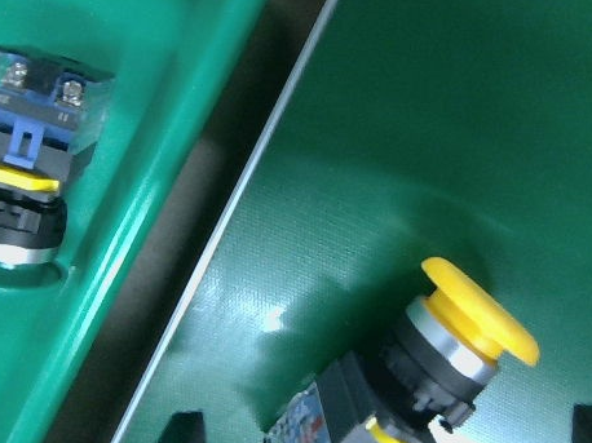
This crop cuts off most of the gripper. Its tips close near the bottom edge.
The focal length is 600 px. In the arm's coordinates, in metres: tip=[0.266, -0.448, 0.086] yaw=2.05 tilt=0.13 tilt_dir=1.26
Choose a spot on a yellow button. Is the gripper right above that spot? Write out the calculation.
Yellow button: at (446, 393)
Going straight down, the gripper lands at: (385, 425)
Error right in the image ≈ 0.016 m
Error up in the image ≈ 0.010 m
Image right, in the arm's axes = (cos(yaw), sin(yaw)) = (cos(2.05), sin(2.05)) = (-0.461, 0.887)
Image up, in the arm's axes = (-sin(yaw), cos(yaw)) = (-0.887, -0.461)
Move = error right * image right + error up * image up = 0.016 * (-0.461, 0.887) + 0.010 * (-0.887, -0.461) = (-0.016, 0.010) m
New position = tip + move = (0.266, -0.448) + (-0.016, 0.010) = (0.250, -0.438) m
Length of the move = sqrt((-0.016)^2 + 0.010^2) = 0.019 m
Lined up (within 0.02 m)? 0.019 < 0.02, so yes
